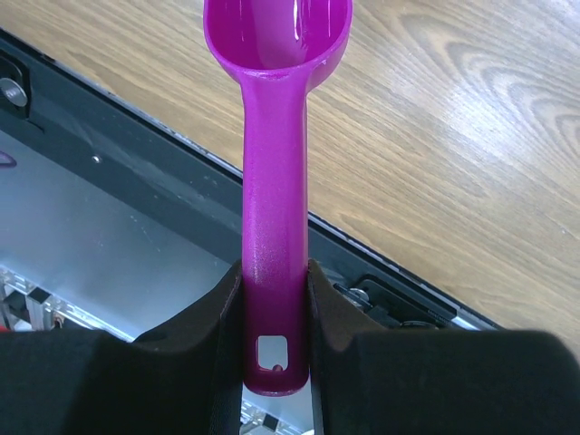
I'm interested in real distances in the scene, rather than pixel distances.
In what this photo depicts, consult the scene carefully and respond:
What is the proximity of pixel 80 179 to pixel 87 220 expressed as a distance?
2.96 inches

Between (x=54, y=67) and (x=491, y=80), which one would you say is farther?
(x=54, y=67)

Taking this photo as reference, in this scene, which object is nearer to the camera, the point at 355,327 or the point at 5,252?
the point at 355,327

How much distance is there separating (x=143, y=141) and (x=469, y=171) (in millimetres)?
314

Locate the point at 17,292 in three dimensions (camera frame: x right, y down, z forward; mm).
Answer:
(-580, 154, 741)

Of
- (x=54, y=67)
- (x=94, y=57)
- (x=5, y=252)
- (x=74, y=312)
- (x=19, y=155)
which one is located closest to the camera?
(x=94, y=57)

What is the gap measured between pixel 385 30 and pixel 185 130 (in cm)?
20.2

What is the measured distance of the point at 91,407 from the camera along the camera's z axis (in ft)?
0.12

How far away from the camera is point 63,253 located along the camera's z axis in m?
0.57

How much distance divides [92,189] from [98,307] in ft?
1.06

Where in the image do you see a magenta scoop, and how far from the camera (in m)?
(272, 172), 0.122 m

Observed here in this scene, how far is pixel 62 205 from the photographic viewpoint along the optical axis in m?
0.48

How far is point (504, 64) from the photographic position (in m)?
0.23

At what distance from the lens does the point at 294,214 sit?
0.395 feet

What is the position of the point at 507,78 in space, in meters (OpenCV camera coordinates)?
(0.144, -0.094, 0.234)

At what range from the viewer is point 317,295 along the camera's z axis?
4.05 inches

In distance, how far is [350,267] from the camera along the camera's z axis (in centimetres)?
39.3

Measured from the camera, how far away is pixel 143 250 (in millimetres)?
493
